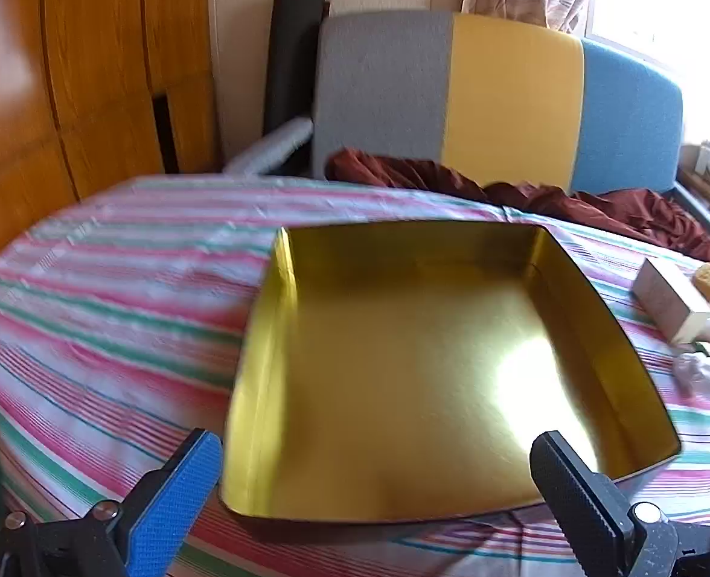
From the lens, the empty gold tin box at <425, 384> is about 26.9 cm away.
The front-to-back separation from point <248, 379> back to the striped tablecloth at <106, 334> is 9.5 cm.
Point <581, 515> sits 6.4 cm from the camera.
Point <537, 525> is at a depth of 17.3 cm.
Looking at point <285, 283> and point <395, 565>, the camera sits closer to point <395, 565>.
